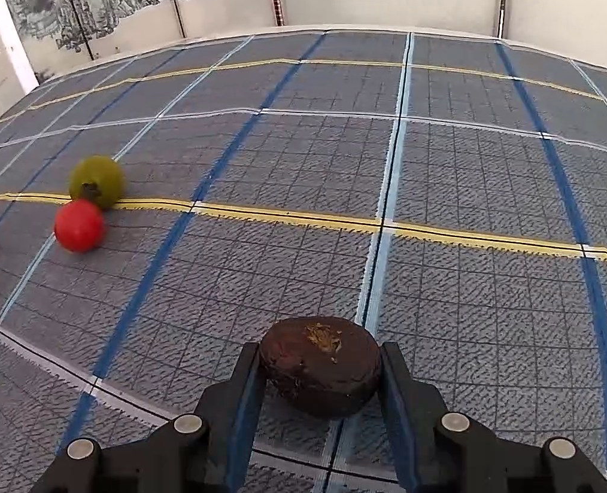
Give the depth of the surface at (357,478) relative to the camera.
That's 9.8 centimetres.
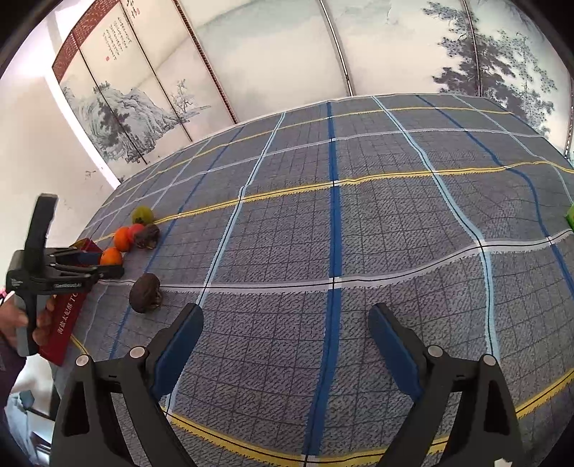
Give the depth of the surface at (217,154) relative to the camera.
That's 38.6 centimetres.
